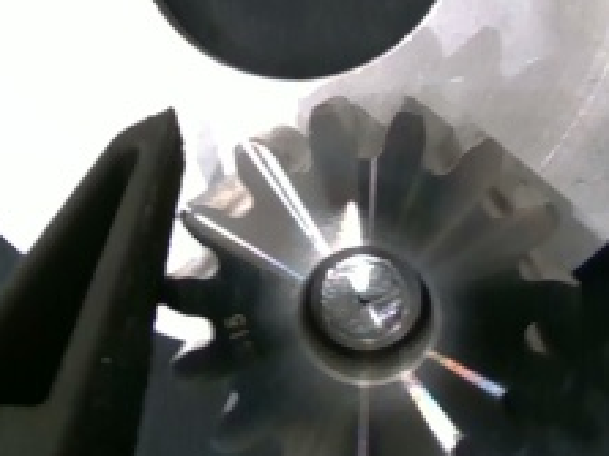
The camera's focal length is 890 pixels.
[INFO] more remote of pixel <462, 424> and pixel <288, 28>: Pixel <288, 28>
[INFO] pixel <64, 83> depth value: 140 mm
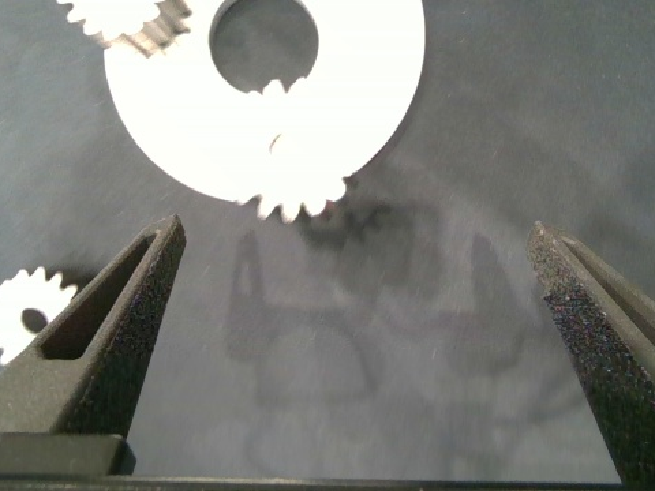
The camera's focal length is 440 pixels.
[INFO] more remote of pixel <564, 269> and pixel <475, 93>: Pixel <475, 93>
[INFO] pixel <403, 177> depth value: 199 mm
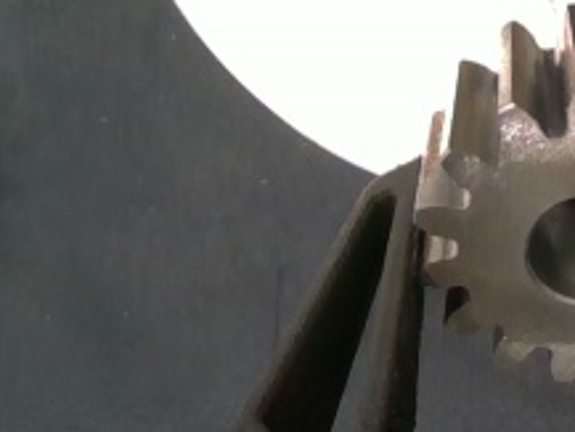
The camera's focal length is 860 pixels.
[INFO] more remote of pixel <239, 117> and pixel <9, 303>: Pixel <9, 303>
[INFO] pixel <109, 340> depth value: 186 mm
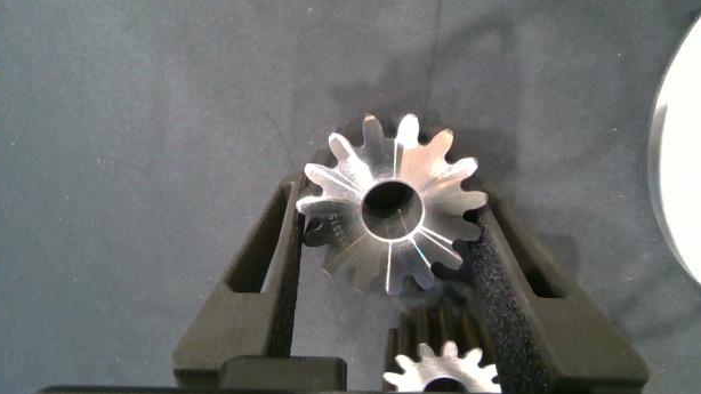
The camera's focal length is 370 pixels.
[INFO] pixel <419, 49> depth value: 119 mm
